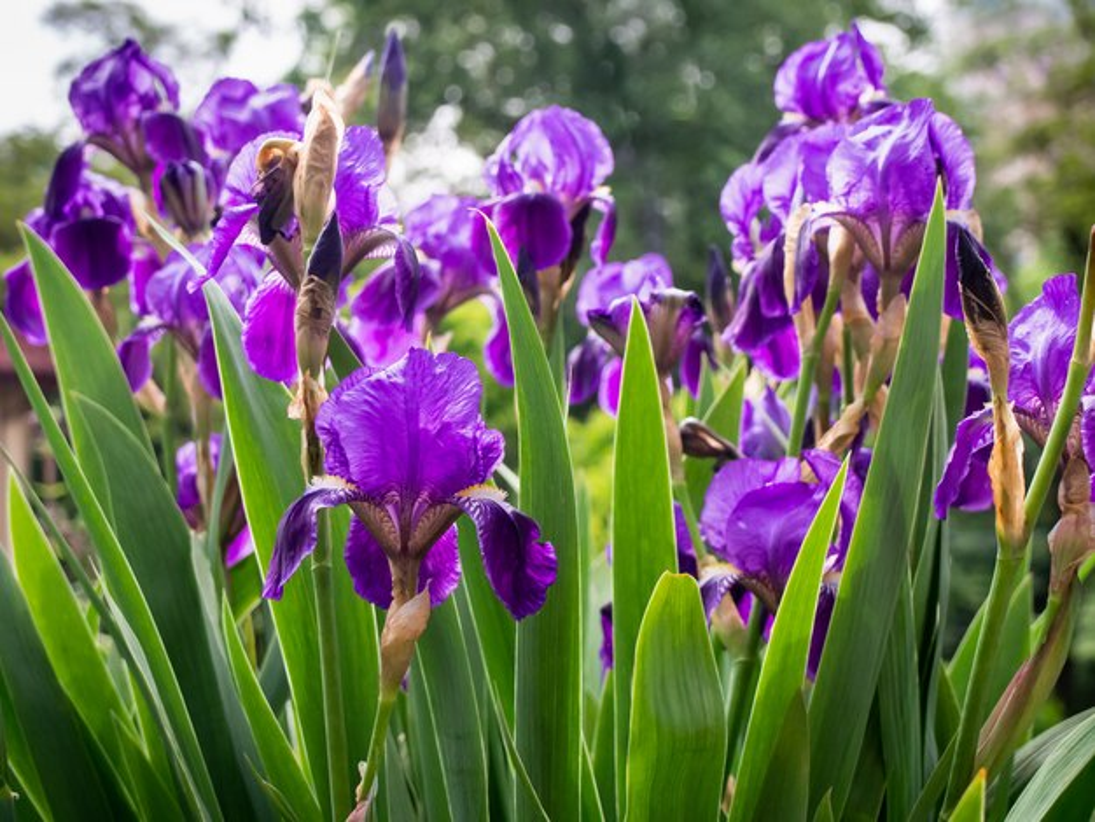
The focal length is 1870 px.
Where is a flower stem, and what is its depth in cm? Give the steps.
Position in the image: (329, 668)
Edge pixels: (322, 511), (340, 819)
Size in the image = sqrt((340 - 322)^2 + (819 - 511)^2) = 309 px
True size ≈ 10.6 cm
Distance = focal length * true size / size in the image = 1870 * 10.6 / 309 = 64.1 cm
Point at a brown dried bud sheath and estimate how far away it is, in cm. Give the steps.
Position in the image: (317, 165)
Edge pixels: (306, 247), (326, 91)
Size in the image = sqrt((326 - 306)^2 + (247 - 91)^2) = 157 px
True size ≈ 5.4 cm
Distance = focal length * true size / size in the image = 1870 * 5.4 / 157 = 64.3 cm
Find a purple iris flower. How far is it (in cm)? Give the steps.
Position in the image: (415, 488)
Edge pixels: (338, 387), (520, 618)
Size in the image = sqrt((520 - 338)^2 + (618 - 387)^2) = 294 px
True size ≈ 9.9 cm
Distance = focal length * true size / size in the image = 1870 * 9.9 / 294 = 63.0 cm
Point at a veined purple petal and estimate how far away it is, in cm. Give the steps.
Position in the image: (410, 429)
Edge pixels: (317, 431), (501, 434)
Size in the image = sqrt((501 - 317)^2 + (434 - 431)^2) = 184 px
True size ≈ 6.2 cm
Distance = focal length * true size / size in the image = 1870 * 6.2 / 184 = 63.0 cm
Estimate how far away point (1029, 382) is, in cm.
69.7
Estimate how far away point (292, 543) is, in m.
0.610
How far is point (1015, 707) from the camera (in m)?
0.669
